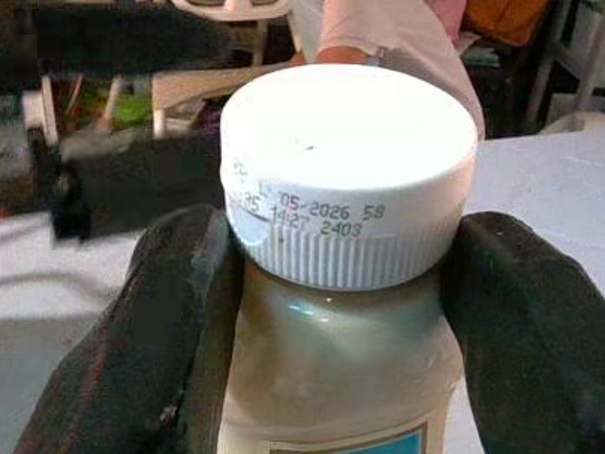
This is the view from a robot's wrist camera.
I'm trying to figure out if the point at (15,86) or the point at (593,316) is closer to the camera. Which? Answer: point at (593,316)
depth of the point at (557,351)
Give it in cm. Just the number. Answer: 6.4
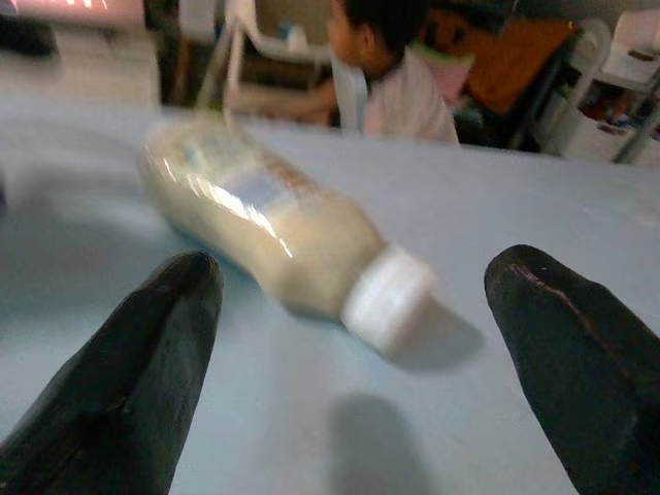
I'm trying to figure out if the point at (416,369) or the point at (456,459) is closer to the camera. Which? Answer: point at (456,459)
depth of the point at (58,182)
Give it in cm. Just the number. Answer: 22.7
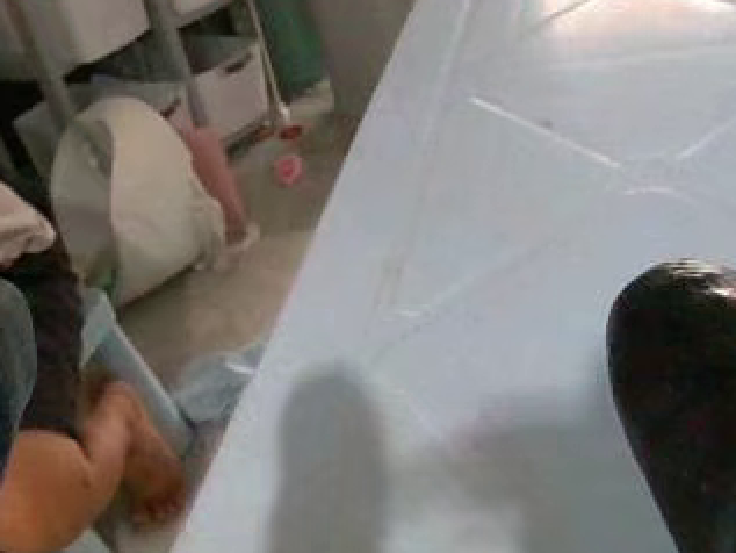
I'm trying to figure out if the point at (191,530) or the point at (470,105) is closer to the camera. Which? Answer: point at (191,530)
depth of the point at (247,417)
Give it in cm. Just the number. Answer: 22.5
